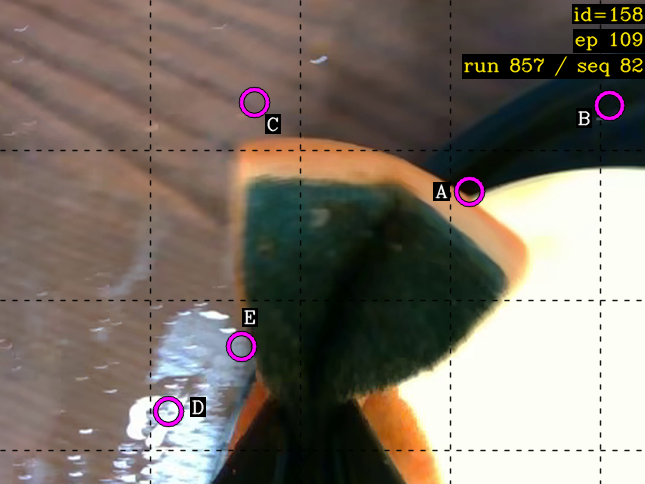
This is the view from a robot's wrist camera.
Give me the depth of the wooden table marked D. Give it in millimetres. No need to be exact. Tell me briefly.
About 156 mm.

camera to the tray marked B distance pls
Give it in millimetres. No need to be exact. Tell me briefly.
About 146 mm from the camera.

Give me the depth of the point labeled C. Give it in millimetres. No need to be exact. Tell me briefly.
Around 153 mm.

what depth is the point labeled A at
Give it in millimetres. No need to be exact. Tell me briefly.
Roughly 150 mm from the viewpoint.

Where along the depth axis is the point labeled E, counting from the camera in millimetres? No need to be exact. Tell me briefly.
It's 156 mm away.

